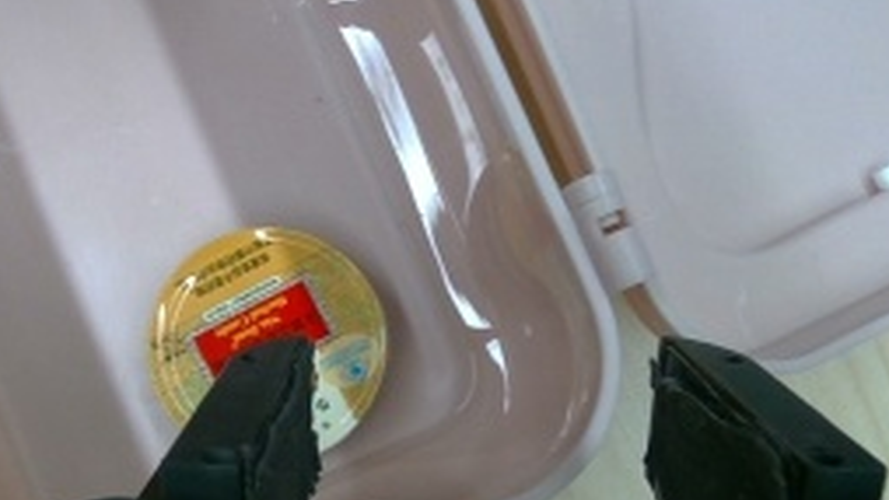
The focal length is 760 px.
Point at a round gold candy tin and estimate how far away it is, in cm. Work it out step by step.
Pixel: (264, 284)
Edge pixels: (154, 310), (384, 355)
Size in the image = sqrt((384 - 154)^2 + (355 - 310)^2) = 234 px
Actual size ≈ 6.8 cm
Distance from the camera = focal length * actual size / size in the image = 760 * 6.8 / 234 = 22.1 cm
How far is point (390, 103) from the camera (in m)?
0.251
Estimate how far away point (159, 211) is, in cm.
24.5
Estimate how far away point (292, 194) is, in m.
0.248
